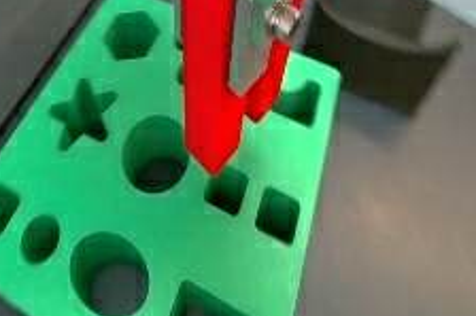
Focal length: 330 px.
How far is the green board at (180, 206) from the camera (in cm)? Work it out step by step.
True span ≈ 23.1 cm
Opposite edges: (10, 140), (302, 254)
Span in the image = √((302 - 10)² + (254 - 140)²) = 313 px
Depth = focal length · true span / span in the image = 330 · 23.1 / 313 = 24.4 cm
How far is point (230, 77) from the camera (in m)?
0.142
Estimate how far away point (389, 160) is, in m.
0.308
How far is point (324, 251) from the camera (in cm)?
27.1
